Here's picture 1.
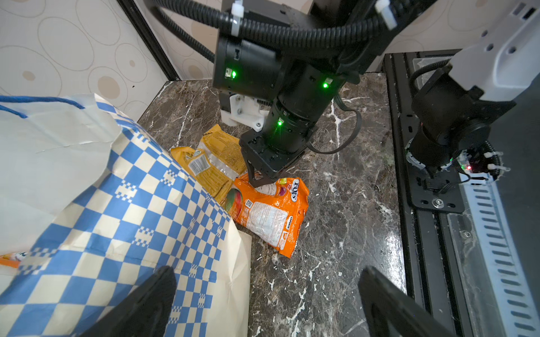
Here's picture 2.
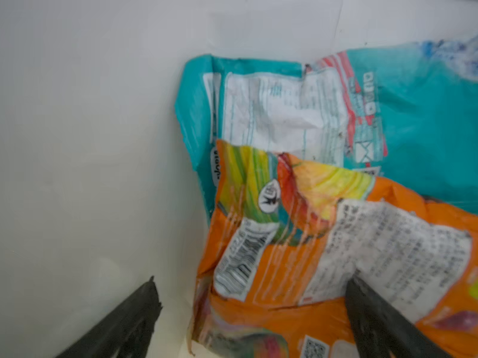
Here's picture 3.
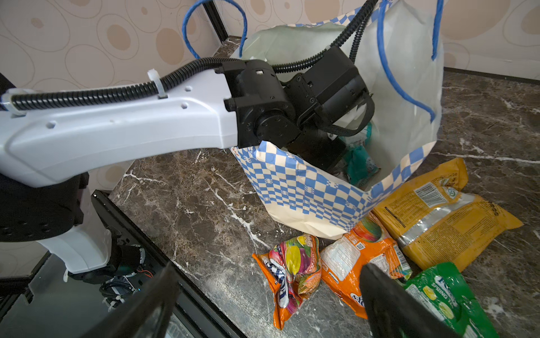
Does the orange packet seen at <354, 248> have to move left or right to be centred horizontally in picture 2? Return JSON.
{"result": "left"}

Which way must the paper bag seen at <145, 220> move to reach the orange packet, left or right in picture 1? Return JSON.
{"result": "right"}

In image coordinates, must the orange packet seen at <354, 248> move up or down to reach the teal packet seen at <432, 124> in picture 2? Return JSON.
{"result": "up"}

